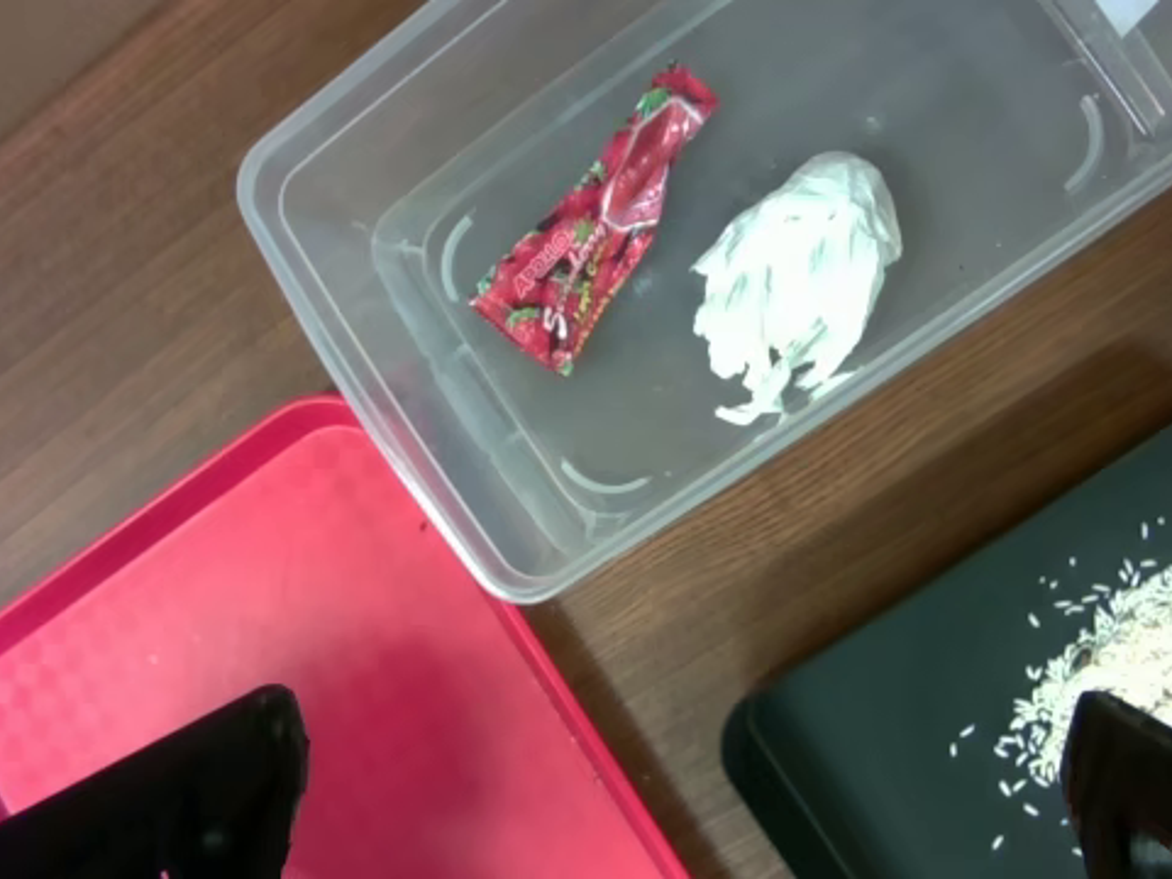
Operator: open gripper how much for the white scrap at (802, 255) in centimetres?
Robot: 9.4
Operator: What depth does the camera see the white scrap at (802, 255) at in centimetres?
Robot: 31.6
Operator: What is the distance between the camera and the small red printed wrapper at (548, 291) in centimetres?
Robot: 34.5
